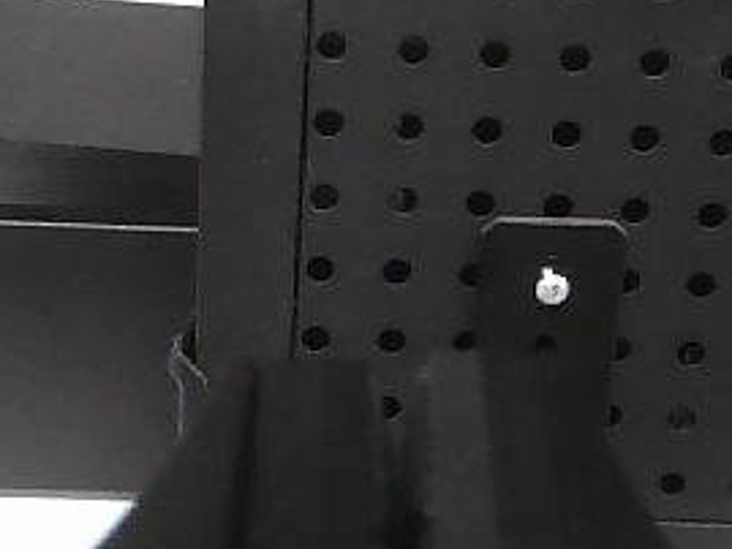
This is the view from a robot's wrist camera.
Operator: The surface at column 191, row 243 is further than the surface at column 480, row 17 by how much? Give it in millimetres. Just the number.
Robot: 52
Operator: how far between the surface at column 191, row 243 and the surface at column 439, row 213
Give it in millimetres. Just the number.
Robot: 64
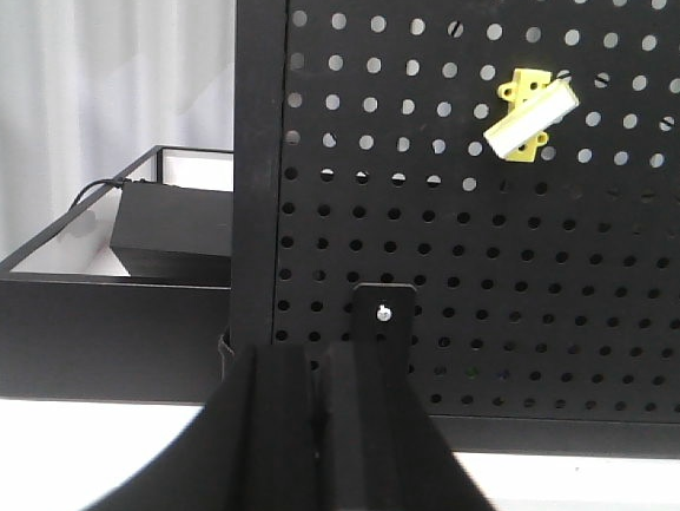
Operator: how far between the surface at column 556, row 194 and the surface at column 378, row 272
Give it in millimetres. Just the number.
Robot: 86
